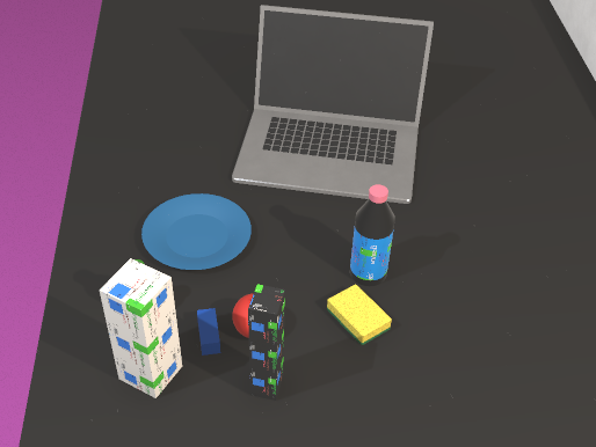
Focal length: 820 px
- Who's closer to the camera, the box at [143, 327] or the sponge at [358, 314]?
- the box
- the bottle at [372, 239] further than 3 meters from cam
Reply YES or NO.
- NO
- Measure how far the box at [143, 327] and the sponge at [358, 314] are from each other. I need it in metres. No need to be exact.
- about 0.4 meters
- Of the two, the laptop at [335, 103] and pixel [232, 241], which one is farther back?
- the laptop at [335, 103]
- Measure how far the laptop at [335, 103] and pixel [187, 265] are from each other. I need it in metres. No need to be exact.
- about 0.5 meters
- Work out how far the bottle at [372, 239] is from pixel [232, 241]. I need it in metres. No need to be exact.
- about 0.3 meters
- What's the camera's distance to pixel [329, 184]? I need it in metres. No need to be exact.
- about 1.6 meters
- I want the one farther from the camera, pixel [314, 53] or pixel [187, 265].
- pixel [314, 53]
